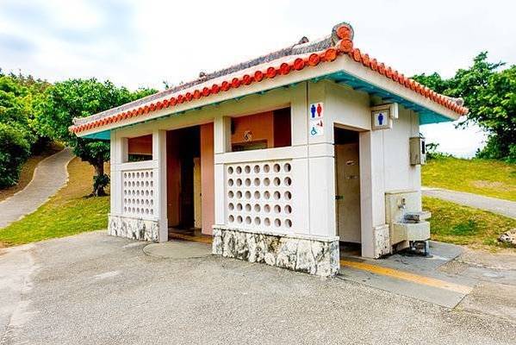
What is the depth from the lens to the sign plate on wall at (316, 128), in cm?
471.5
